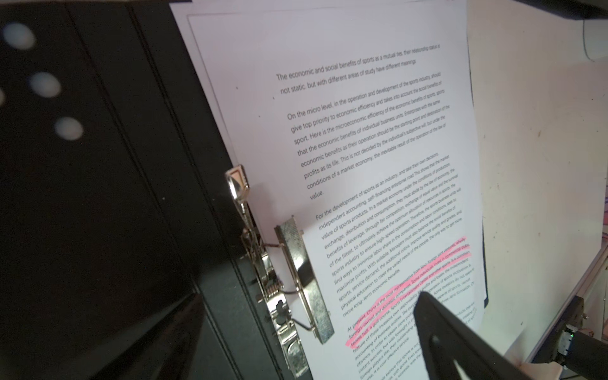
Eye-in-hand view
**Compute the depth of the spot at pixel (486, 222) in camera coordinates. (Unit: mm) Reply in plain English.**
Maybe 232 mm.

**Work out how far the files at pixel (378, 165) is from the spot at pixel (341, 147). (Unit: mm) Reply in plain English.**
I get 35 mm.

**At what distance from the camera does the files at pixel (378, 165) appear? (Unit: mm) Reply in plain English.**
Roughly 154 mm from the viewpoint.

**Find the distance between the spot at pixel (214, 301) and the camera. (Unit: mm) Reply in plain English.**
About 112 mm from the camera.

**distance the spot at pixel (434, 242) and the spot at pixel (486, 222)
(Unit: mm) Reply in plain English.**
Around 91 mm.

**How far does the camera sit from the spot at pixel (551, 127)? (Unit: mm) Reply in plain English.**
Looks like 284 mm.

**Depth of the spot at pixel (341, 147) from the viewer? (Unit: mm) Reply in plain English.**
138 mm from the camera.

